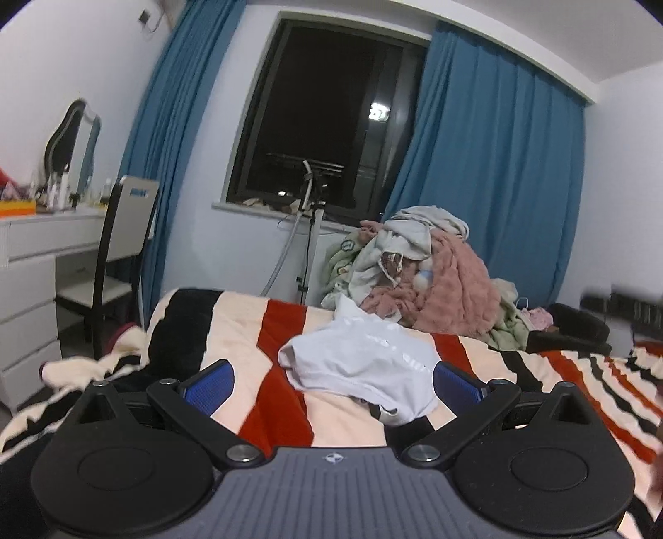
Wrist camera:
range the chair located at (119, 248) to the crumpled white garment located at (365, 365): 3.8 ft.
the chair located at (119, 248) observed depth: 3.5 ft.
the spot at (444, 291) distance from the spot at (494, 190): 3.3 ft.
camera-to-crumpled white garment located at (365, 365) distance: 1.6 ft.
